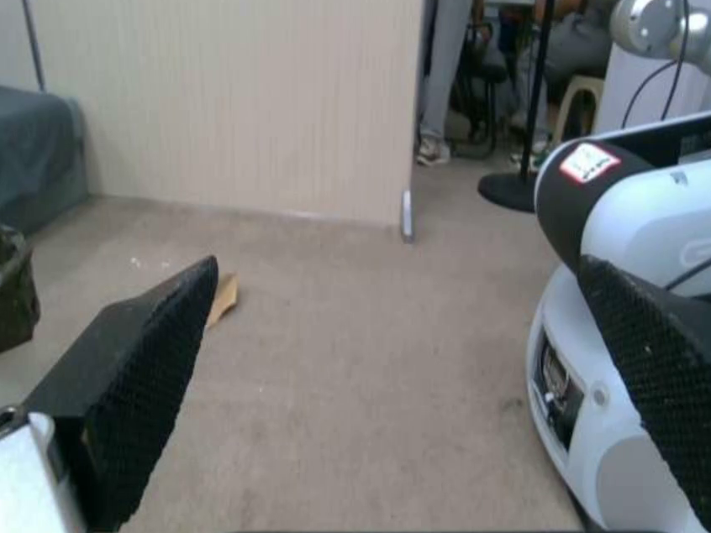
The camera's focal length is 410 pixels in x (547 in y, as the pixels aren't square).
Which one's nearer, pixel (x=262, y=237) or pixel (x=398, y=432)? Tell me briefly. Should be pixel (x=398, y=432).
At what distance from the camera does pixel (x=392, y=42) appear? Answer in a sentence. It's 1.38 m away.
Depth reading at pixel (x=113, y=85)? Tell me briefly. Depth: 1.47 m.
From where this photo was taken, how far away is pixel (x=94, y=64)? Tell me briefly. Around 1.45 m.
